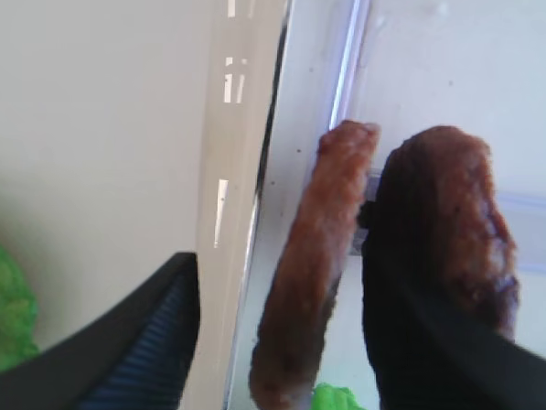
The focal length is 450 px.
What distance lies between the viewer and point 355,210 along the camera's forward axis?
4.00 inches

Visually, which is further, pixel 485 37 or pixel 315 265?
pixel 485 37

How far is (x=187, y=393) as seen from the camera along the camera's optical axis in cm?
22.0

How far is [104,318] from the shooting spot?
0.281 ft

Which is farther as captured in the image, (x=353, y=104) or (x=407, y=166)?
(x=353, y=104)

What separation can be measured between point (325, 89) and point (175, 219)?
0.08 metres

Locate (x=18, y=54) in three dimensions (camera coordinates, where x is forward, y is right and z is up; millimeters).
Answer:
(170, -96, 57)

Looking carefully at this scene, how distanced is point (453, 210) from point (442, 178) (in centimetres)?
1.1

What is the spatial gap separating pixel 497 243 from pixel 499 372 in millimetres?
40

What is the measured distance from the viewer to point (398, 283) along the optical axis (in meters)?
0.10

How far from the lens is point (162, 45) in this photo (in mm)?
169

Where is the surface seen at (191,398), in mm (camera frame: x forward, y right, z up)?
(221, -39, -93)

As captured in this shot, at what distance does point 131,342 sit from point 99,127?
0.12 meters

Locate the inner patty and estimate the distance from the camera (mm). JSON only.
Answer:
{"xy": [307, 277], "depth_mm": 97}

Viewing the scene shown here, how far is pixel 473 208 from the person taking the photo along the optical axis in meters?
0.10

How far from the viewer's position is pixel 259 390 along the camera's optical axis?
10.9 centimetres

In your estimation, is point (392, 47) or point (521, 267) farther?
point (521, 267)

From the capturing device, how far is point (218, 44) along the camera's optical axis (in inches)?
6.64
